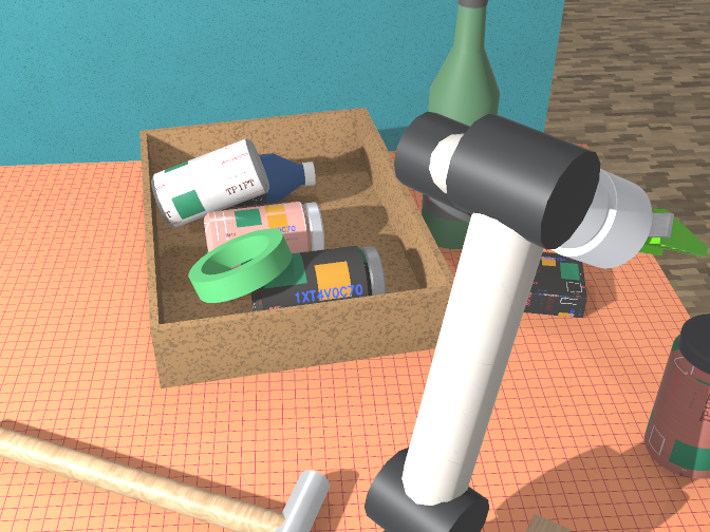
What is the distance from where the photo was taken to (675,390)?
71.4 centimetres

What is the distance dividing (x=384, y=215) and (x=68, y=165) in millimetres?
453

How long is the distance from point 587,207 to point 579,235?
19.5 centimetres

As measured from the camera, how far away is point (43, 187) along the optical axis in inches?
44.44

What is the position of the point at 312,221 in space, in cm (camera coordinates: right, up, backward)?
(-4.8, 5.0, -95.8)

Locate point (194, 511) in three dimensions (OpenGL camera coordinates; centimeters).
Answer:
(-13.1, -20.1, -69.8)

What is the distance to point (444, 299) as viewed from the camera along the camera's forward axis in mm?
846

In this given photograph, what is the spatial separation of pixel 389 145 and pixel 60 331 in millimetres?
727

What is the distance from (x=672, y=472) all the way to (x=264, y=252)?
0.418m

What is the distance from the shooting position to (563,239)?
49.9cm

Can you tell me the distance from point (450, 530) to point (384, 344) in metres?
0.313

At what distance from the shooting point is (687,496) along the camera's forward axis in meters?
0.741

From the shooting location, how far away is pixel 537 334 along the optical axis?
0.904m

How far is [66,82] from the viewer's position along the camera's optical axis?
134.4cm

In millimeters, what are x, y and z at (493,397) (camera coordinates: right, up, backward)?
(89, -84, -552)

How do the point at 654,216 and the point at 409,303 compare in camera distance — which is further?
the point at 409,303

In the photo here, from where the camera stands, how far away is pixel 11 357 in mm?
867

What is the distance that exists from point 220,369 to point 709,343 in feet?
1.442

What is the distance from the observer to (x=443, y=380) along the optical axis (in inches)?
21.43
